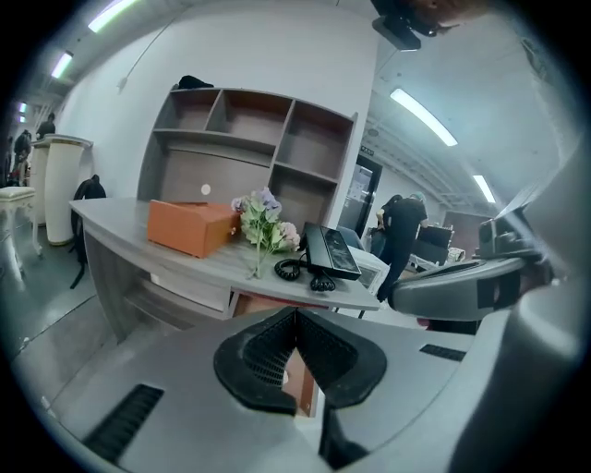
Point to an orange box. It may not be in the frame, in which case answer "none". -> (189, 226)
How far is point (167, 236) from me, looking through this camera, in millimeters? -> Approximately 211 millimeters
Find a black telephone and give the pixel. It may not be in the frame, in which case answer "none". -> (331, 252)
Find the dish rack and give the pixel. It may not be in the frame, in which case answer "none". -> none
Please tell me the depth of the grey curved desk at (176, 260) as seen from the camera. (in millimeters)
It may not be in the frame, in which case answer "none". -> Approximately 194 millimeters
